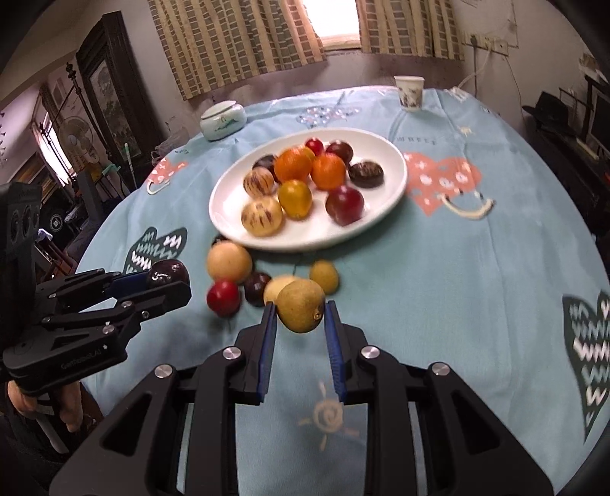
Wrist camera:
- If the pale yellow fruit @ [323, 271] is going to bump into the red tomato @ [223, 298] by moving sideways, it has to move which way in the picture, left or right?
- left
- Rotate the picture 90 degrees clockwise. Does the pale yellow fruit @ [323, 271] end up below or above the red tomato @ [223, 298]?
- below
